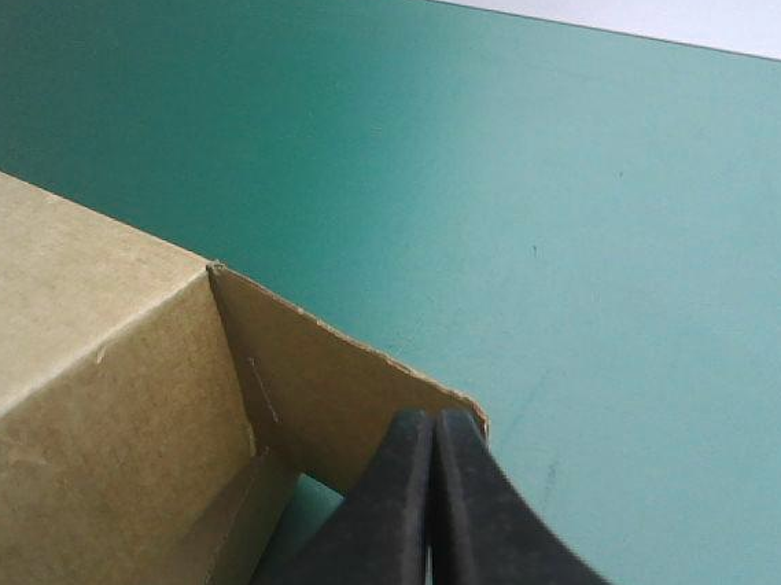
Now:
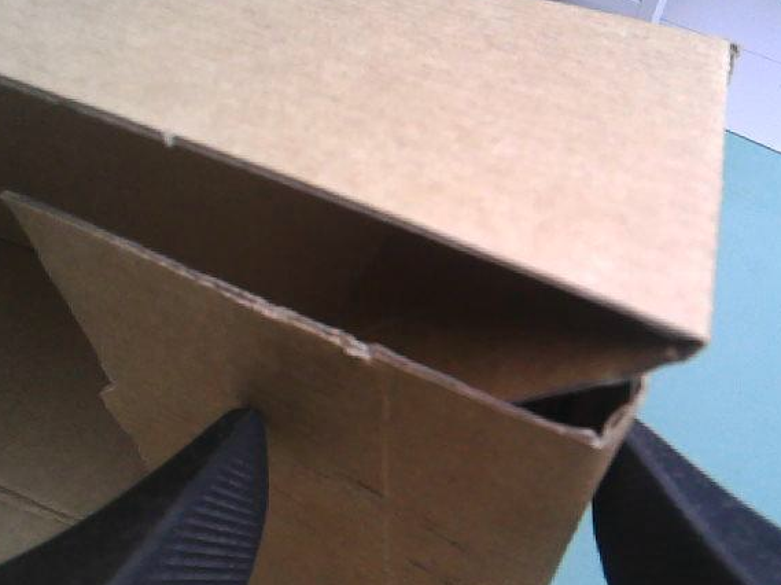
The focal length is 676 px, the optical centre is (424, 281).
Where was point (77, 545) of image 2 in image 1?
on the gripper
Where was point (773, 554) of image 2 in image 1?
on the gripper
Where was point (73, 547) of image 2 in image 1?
on the gripper
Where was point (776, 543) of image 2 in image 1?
on the gripper
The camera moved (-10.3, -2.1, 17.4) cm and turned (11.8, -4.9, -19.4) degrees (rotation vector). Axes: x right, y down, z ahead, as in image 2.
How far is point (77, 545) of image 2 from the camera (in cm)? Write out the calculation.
In image 1: it moves with the camera, so can't triangulate
Depth by eye: about 7.6 cm
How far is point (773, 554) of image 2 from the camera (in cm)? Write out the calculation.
In image 1: it moves with the camera, so can't triangulate
Depth by eye: about 7.7 cm
